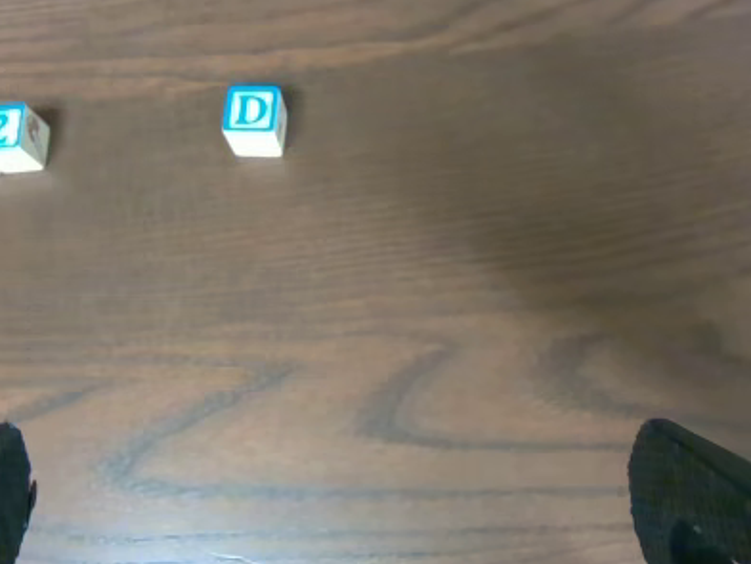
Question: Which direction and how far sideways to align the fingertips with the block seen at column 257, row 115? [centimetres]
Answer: left: 3.8 centimetres

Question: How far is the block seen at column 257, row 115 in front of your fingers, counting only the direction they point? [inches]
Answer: 10.8 inches

